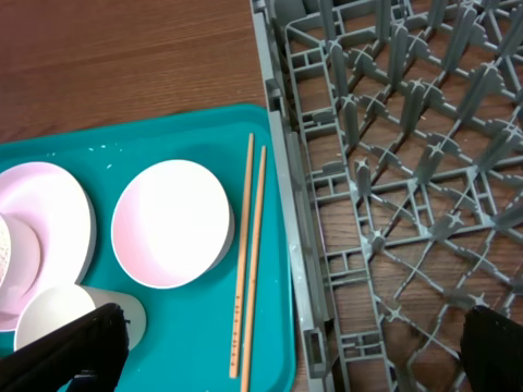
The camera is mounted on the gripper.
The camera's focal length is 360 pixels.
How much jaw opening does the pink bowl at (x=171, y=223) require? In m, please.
0.118 metres
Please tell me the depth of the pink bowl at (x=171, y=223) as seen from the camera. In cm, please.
36.6 centimetres
